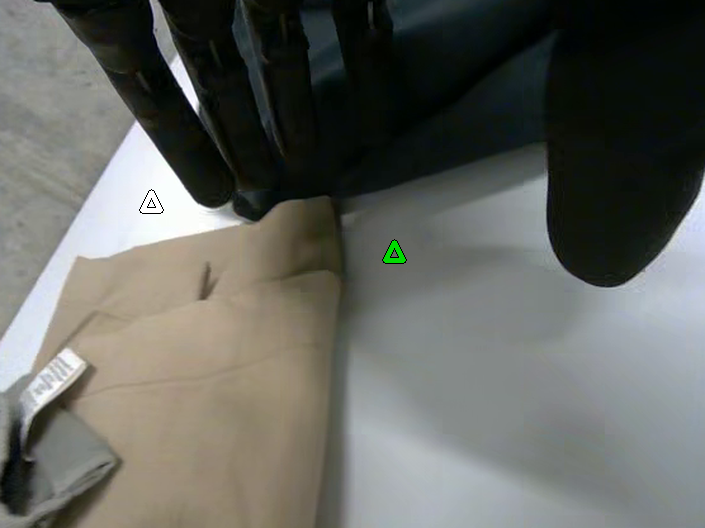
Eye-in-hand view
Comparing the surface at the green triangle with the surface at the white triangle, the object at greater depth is the surface at the white triangle.
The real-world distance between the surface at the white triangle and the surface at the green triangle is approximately 290 mm.
